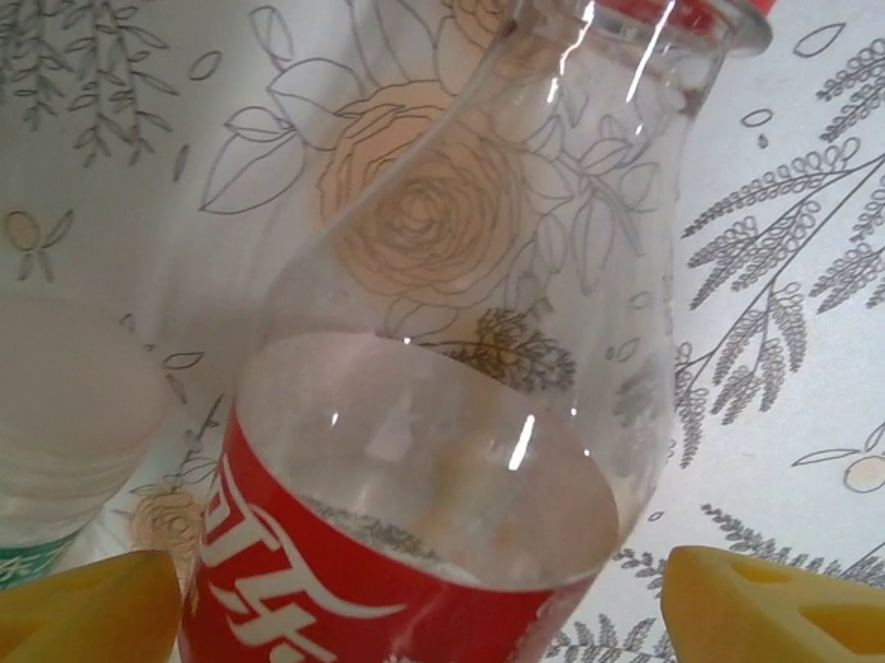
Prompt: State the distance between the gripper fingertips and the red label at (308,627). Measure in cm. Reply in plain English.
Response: Roughly 2.6 centimeters.

